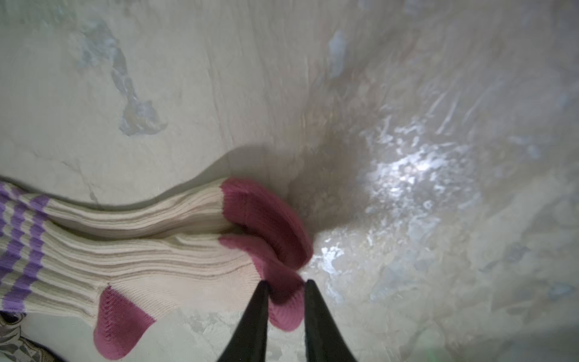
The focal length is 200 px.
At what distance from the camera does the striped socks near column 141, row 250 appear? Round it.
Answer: 6 inches
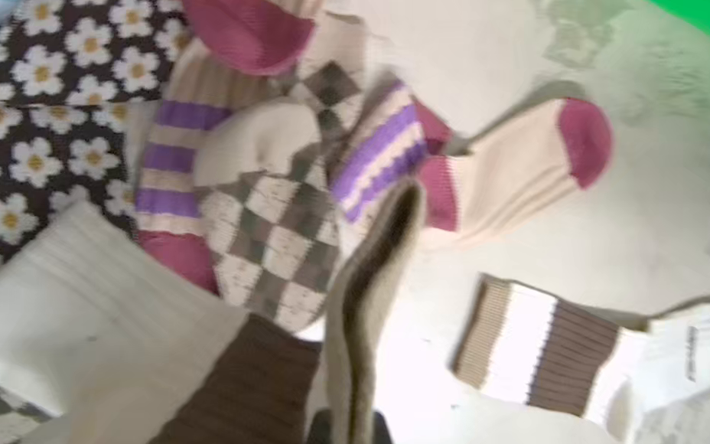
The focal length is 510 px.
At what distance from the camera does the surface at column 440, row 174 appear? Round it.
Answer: 12 inches
